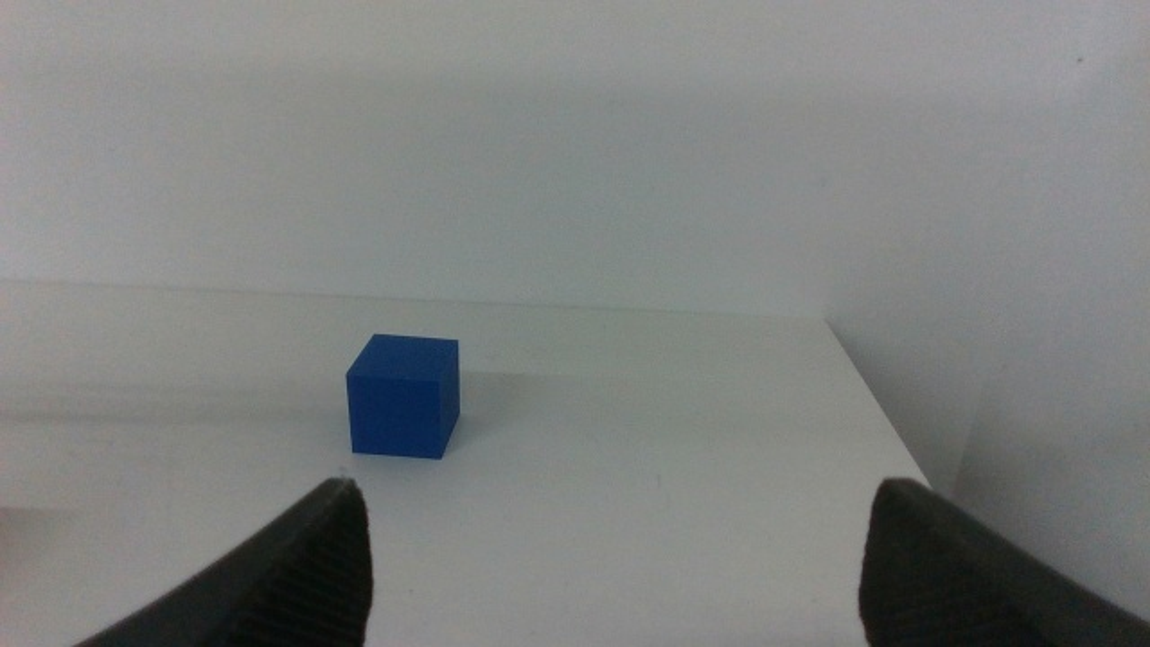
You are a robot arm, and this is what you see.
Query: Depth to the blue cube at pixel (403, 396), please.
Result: 0.434 meters
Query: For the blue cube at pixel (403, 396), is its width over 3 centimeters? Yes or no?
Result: yes
